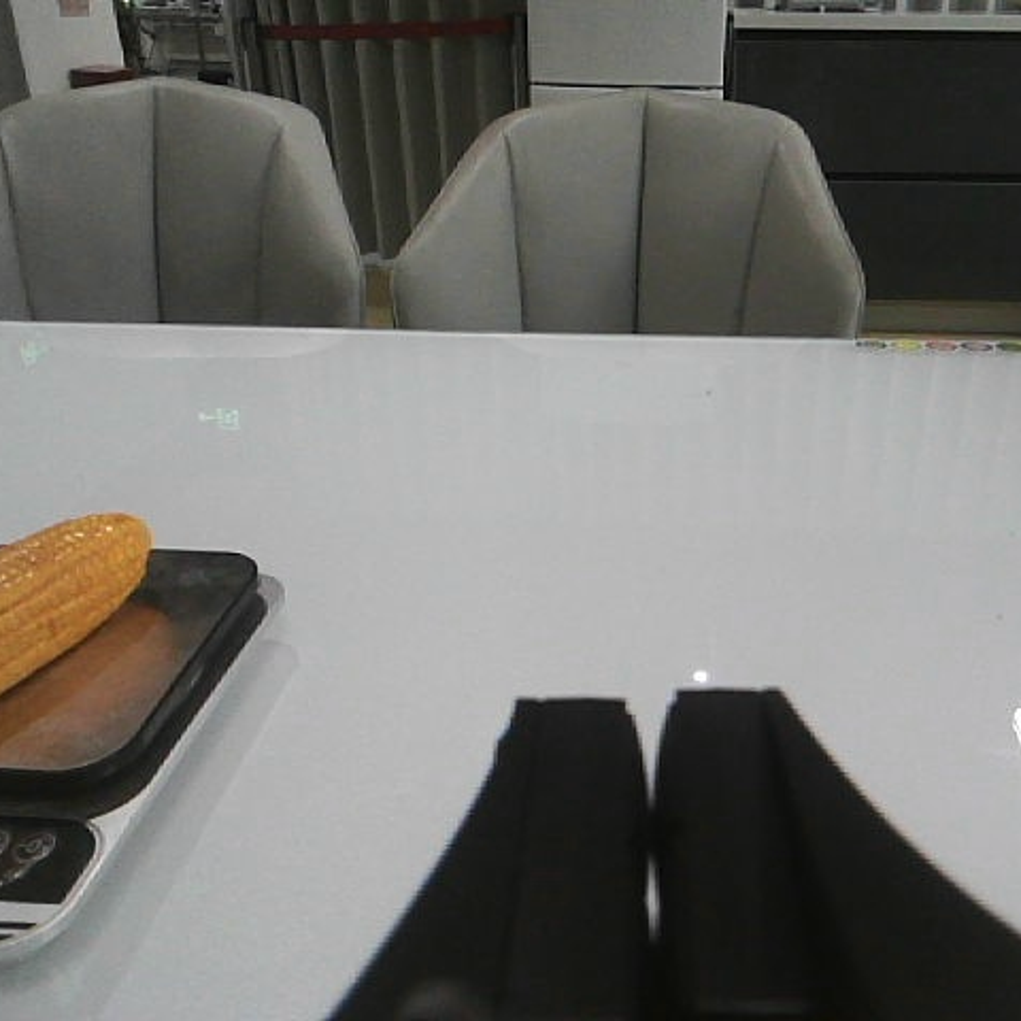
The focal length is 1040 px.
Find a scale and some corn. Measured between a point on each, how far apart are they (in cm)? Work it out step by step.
Scale: at (58, 766), depth ≈ 33.5 cm
Corn: at (32, 596), depth ≈ 36.8 cm
Difference across the image ≈ 5.7 cm
Depth difference = 36.8 − 33.5 = 3.3 cm
Distance = √(difference across the image² + depth difference²) = √(5.7² + 3.3²) = 6.6 cm
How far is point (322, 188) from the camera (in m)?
1.09
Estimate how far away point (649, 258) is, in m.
1.15
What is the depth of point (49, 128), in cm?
111.0
